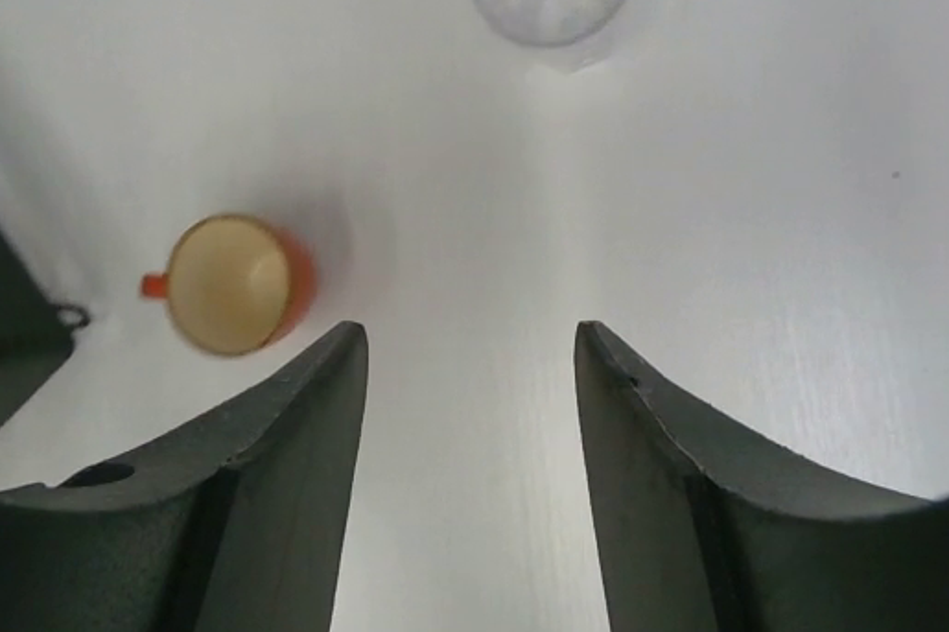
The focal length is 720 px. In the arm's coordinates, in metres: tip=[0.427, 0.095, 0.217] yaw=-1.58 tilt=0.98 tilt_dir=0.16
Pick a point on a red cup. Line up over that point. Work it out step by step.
Red cup: pixel (238, 284)
Spot straight below the gripper: (571, 317)
Offset right in the image ~ -0.145 m
Offset up in the image ~ 0.014 m
Image right, in the arm's axes = (cos(yaw), sin(yaw)) = (cos(-1.58), sin(-1.58)) = (-0.009, -1.000)
Image up, in the arm's axes = (-sin(yaw), cos(yaw)) = (1.000, -0.009)
Move = offset right * image right + offset up * image up = -0.145 * (-0.009, -1.000) + 0.014 * (1.000, -0.009) = (0.015, 0.145) m
Target = tip + move = (0.427, 0.095) + (0.015, 0.145) = (0.442, 0.240) m
Distance to move = sqrt(0.015**2 + 0.145**2) = 0.146 m
Already lined up (within 0.02 m)? 0.146 >= 0.02, so no
